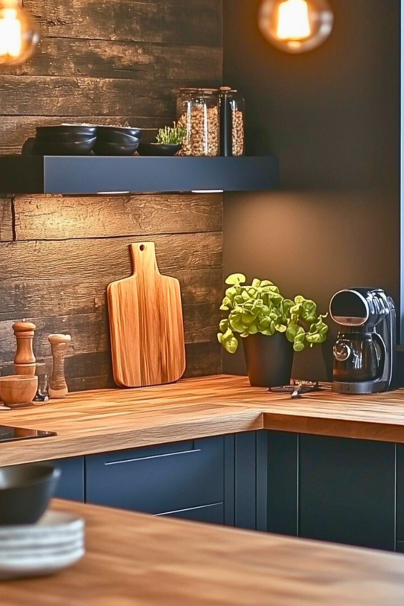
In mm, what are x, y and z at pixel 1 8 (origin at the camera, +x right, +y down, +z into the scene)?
(-428, -629, 3139)

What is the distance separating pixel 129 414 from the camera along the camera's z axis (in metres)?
4.08

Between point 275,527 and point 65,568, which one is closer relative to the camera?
point 65,568

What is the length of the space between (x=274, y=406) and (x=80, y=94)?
3.87 ft

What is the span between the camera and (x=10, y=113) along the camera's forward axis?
4397 mm

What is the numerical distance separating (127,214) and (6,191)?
1.96ft

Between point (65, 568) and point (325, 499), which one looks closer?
point (65, 568)

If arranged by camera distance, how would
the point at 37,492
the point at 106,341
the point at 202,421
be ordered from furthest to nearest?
the point at 106,341 → the point at 202,421 → the point at 37,492

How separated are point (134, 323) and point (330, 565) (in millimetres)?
2603

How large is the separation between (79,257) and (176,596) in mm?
2719

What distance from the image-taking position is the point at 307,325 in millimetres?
4733

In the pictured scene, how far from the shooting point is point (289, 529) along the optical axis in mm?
4192

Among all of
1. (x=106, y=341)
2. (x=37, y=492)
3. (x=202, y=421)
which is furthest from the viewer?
(x=106, y=341)

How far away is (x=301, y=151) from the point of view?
4.83m

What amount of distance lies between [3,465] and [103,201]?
4.55 feet

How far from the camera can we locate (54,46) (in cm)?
452

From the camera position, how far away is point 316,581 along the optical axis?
81.7 inches

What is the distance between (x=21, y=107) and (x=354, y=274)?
1.18 metres

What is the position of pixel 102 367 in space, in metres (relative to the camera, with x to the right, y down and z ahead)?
(-0.32, 0.20, 4.68)

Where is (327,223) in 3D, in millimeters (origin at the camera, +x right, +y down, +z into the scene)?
(408, -258, 4771)

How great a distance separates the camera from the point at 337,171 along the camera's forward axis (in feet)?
15.5

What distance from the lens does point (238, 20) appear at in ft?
16.3

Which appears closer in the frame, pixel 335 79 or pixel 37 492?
pixel 37 492
